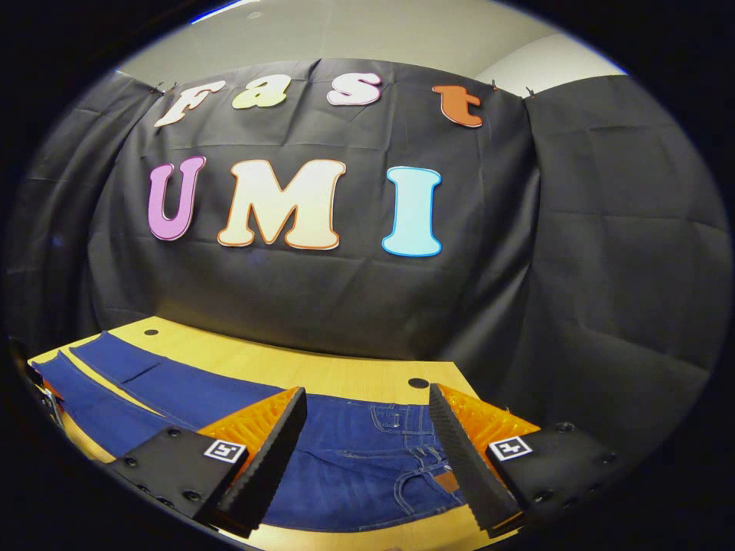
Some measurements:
nearest to cam (pixel column 556, row 386|the waist near column 404, row 438): The waist near column 404, row 438.
straight-line distance pixel column 506, row 163 to the waist near column 404, row 438: 89 cm.
pixel column 289, row 105 z distance from camera: 57 cm.
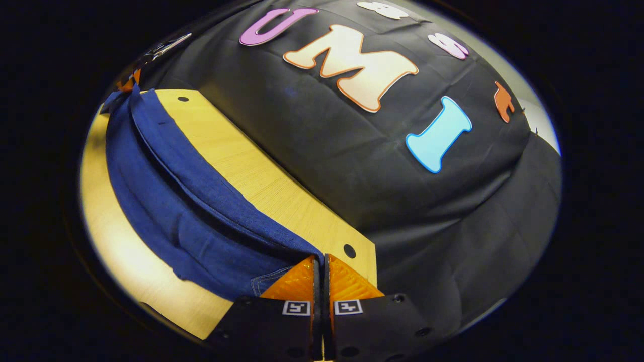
nearest to cam (pixel column 381, row 88|pixel column 222, row 95): Pixel column 381, row 88.
straight-line distance pixel column 373, row 204 to the worktop near column 251, row 176: 39 cm.
the worktop near column 251, row 176 z distance from camera: 39 cm.
